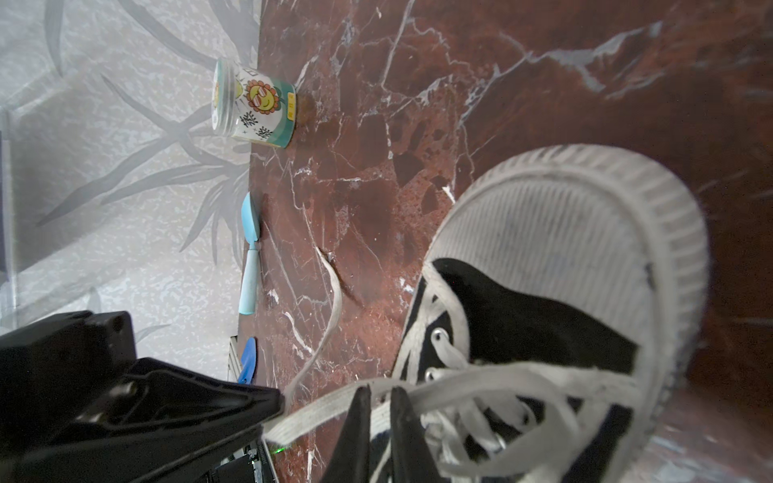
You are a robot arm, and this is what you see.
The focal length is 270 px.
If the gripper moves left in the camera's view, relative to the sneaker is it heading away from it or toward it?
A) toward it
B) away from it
B)
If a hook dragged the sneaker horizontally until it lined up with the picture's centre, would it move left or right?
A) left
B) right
A)
